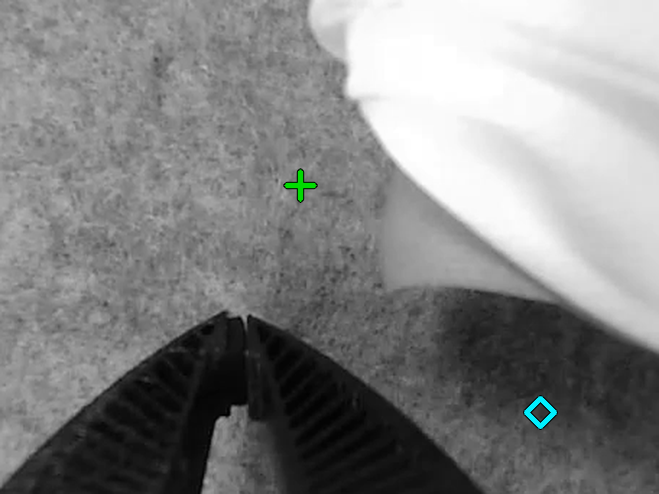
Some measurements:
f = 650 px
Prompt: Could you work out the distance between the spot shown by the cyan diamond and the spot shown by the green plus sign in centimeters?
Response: around 6.9 cm

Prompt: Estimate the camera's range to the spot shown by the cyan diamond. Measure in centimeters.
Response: around 14.0 cm

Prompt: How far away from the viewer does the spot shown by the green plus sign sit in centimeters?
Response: around 13.7 cm

